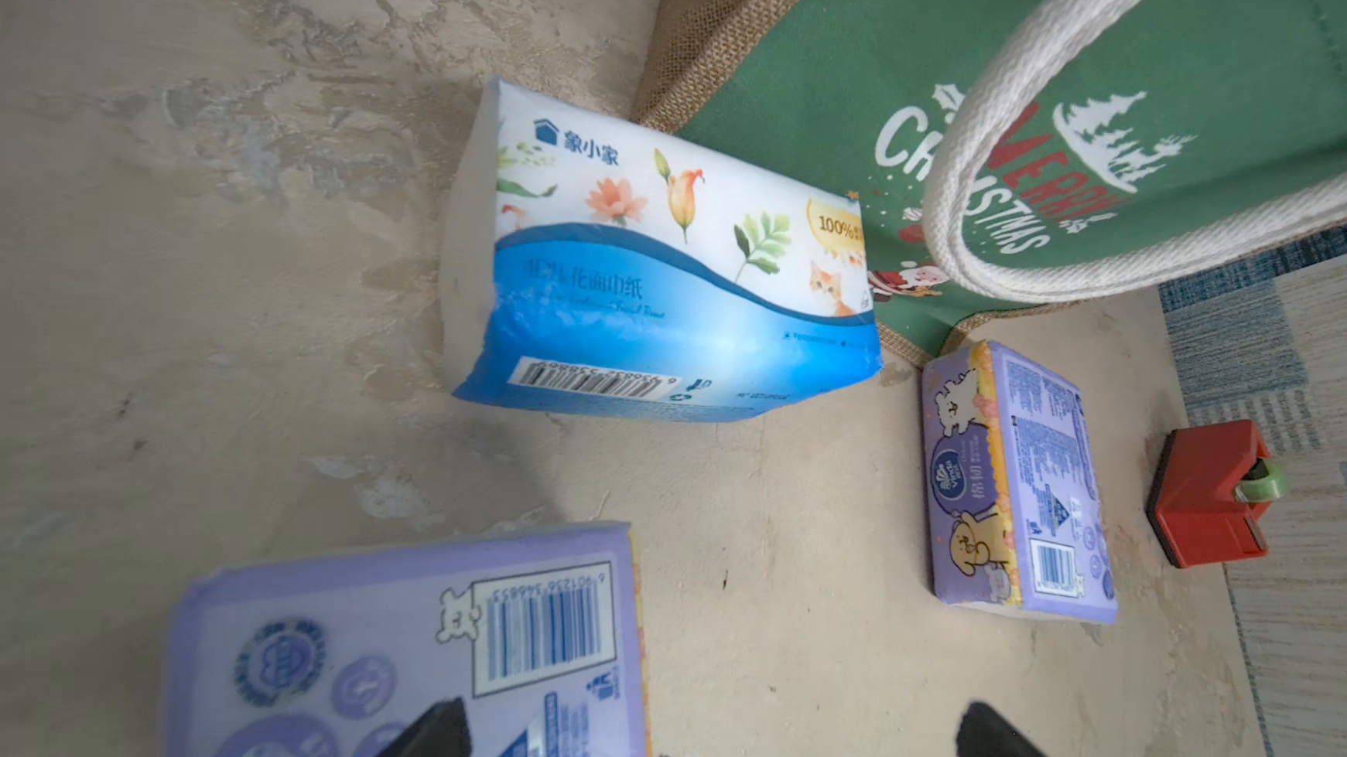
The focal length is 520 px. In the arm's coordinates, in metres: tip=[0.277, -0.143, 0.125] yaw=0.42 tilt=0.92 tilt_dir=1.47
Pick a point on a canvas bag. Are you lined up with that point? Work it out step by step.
Canvas bag: at (1204, 104)
Where the gripper would land if lowered straight down: (614, 649)
Error right in the image ≈ 0.140 m
Error up in the image ≈ 0.148 m
Image right, in the arm's axes = (cos(yaw), sin(yaw)) = (cos(0.42), sin(0.42)) = (0.913, 0.408)
Image up, in the arm's axes = (-sin(yaw), cos(yaw)) = (-0.408, 0.913)
Move = error right * image right + error up * image up = 0.140 * (0.913, 0.408) + 0.148 * (-0.408, 0.913) = (0.067, 0.192) m
Target = tip + move = (0.277, -0.143) + (0.067, 0.192) = (0.344, 0.049) m
Distance to move = sqrt(0.067^2 + 0.192^2) = 0.203 m
Lined up (within 0.02 m)? 0.203 >= 0.02, so no
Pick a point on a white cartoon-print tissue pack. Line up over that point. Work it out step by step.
White cartoon-print tissue pack: at (652, 277)
Where the gripper would land if lowered straight down: (614, 649)
Error right in the image ≈ -0.004 m
Error up in the image ≈ 0.088 m
Image right, in the arm's axes = (cos(yaw), sin(yaw)) = (cos(0.42), sin(0.42)) = (0.913, 0.408)
Image up, in the arm's axes = (-sin(yaw), cos(yaw)) = (-0.408, 0.913)
Move = error right * image right + error up * image up = -0.004 * (0.913, 0.408) + 0.088 * (-0.408, 0.913) = (-0.040, 0.079) m
Target = tip + move = (0.277, -0.143) + (-0.040, 0.079) = (0.237, -0.064) m
Distance to move = sqrt((-0.040)^2 + 0.079^2) = 0.089 m
Lined up to begin with (within 0.02 m)? 0.089 >= 0.02, so no
